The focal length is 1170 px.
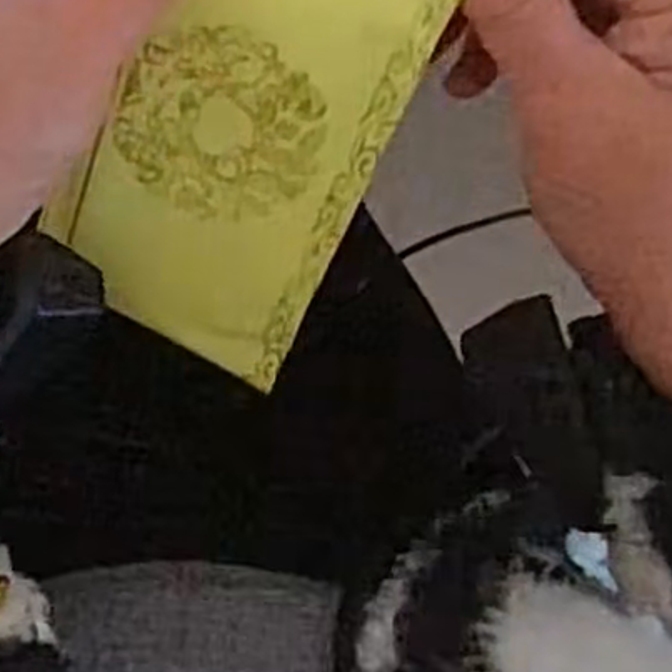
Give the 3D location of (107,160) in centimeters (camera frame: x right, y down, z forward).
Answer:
(-6.5, -5.0, 32.2)

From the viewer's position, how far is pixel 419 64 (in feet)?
0.932

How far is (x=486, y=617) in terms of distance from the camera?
302 millimetres

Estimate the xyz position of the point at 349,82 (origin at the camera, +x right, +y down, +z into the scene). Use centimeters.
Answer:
(0.3, -6.4, 29.2)

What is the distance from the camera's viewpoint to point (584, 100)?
0.883 ft

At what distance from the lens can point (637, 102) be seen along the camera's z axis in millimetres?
268

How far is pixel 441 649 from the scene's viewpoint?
286 mm

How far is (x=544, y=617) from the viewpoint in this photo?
30.7 centimetres

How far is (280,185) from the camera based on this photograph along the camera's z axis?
12.44 inches

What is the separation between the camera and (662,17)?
10.36 inches

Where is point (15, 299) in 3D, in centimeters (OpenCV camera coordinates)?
(-8.4, -1.0, 29.9)

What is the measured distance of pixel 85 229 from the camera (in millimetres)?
337
